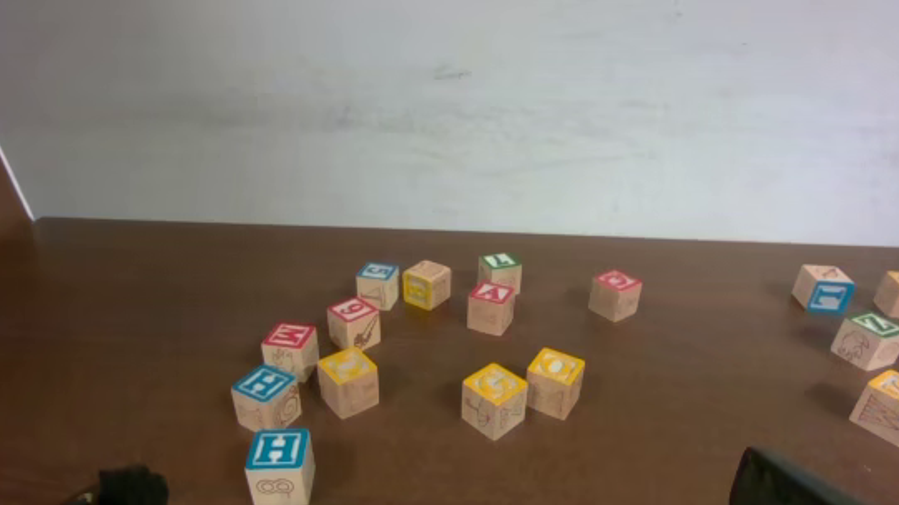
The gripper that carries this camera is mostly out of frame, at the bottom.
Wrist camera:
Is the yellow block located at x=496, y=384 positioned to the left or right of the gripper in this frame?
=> Right
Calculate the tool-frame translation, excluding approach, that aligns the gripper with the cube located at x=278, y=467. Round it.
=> 0.08 m to the left, then 0.13 m down
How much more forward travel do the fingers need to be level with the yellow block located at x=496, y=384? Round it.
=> Roughly 0.21 m
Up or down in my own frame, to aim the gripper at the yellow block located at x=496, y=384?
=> Down
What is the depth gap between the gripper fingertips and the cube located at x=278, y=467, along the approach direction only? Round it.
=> Roughly 0.14 m
